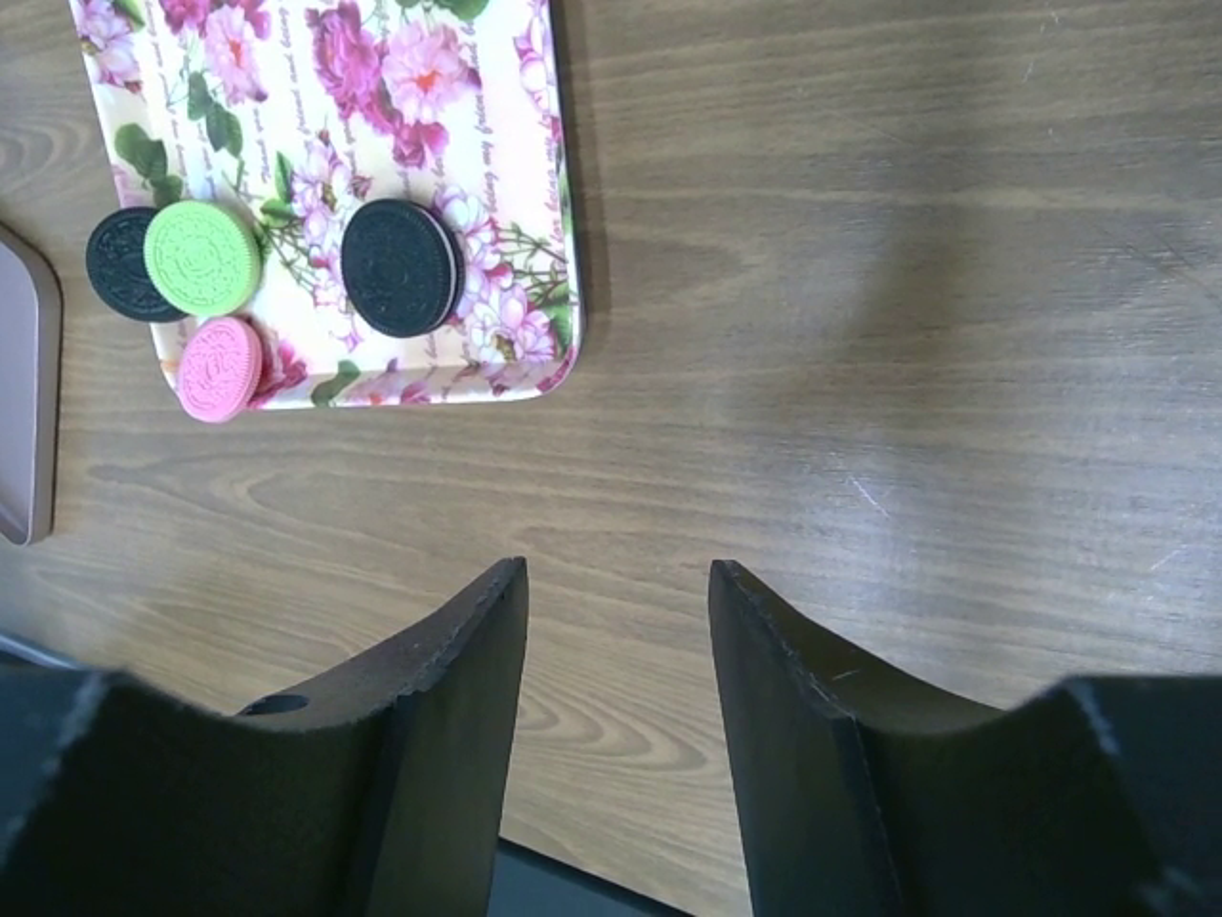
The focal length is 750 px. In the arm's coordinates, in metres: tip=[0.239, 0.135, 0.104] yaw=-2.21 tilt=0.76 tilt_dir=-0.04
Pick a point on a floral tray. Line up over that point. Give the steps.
Floral tray: at (291, 113)
Spot straight below the gripper: (757, 445)
Offset right in the picture: about -0.177 m
Offset up in the picture: about 0.105 m
Picture right, in the arm's axes = (cos(yaw), sin(yaw)) = (cos(-2.21), sin(-2.21)) = (-0.597, -0.803)
Picture up, in the arm's axes = (-sin(yaw), cos(yaw)) = (0.803, -0.597)
Move = offset right * picture right + offset up * picture up = -0.177 * (-0.597, -0.803) + 0.105 * (0.803, -0.597) = (0.190, 0.079) m
New position = tip + move = (0.239, 0.135) + (0.190, 0.079) = (0.429, 0.214) m
Length of the move = sqrt(0.190^2 + 0.079^2) = 0.206 m
Already lined up (within 0.02 m)? 0.206 >= 0.02, so no
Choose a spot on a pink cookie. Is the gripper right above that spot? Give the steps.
Pink cookie: at (222, 358)
Spot straight below the gripper: (757, 445)
Offset right in the picture: about -0.220 m
Offset up in the picture: about 0.016 m
Picture right, in the arm's axes = (cos(yaw), sin(yaw)) = (cos(-2.21), sin(-2.21)) = (-0.597, -0.803)
Picture up, in the arm's axes = (-sin(yaw), cos(yaw)) = (0.803, -0.597)
Move = offset right * picture right + offset up * picture up = -0.220 * (-0.597, -0.803) + 0.016 * (0.803, -0.597) = (0.144, 0.167) m
New position = tip + move = (0.239, 0.135) + (0.144, 0.167) = (0.383, 0.302) m
Length of the move = sqrt(0.144^2 + 0.167^2) = 0.221 m
Lined up (within 0.02 m)? 0.221 >= 0.02, so no
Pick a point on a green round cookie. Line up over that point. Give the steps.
Green round cookie: at (201, 253)
Spot straight below the gripper: (757, 445)
Offset right in the picture: about -0.220 m
Offset up in the picture: about 0.057 m
Picture right, in the arm's axes = (cos(yaw), sin(yaw)) = (cos(-2.21), sin(-2.21)) = (-0.597, -0.803)
Picture up, in the arm's axes = (-sin(yaw), cos(yaw)) = (0.803, -0.597)
Move = offset right * picture right + offset up * picture up = -0.220 * (-0.597, -0.803) + 0.057 * (0.803, -0.597) = (0.177, 0.143) m
New position = tip + move = (0.239, 0.135) + (0.177, 0.143) = (0.416, 0.278) m
Length of the move = sqrt(0.177^2 + 0.143^2) = 0.228 m
Already lined up (within 0.02 m)? 0.228 >= 0.02, so no
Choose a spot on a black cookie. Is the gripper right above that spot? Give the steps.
Black cookie: at (117, 272)
Spot straight below the gripper: (757, 445)
Offset right in the picture: about -0.258 m
Offset up in the picture: about 0.051 m
Picture right, in the arm's axes = (cos(yaw), sin(yaw)) = (cos(-2.21), sin(-2.21)) = (-0.597, -0.803)
Picture up, in the arm's axes = (-sin(yaw), cos(yaw)) = (0.803, -0.597)
Move = offset right * picture right + offset up * picture up = -0.258 * (-0.597, -0.803) + 0.051 * (0.803, -0.597) = (0.195, 0.177) m
New position = tip + move = (0.239, 0.135) + (0.195, 0.177) = (0.434, 0.312) m
Length of the move = sqrt(0.195^2 + 0.177^2) = 0.263 m
Lined up (within 0.02 m)? 0.263 >= 0.02, so no
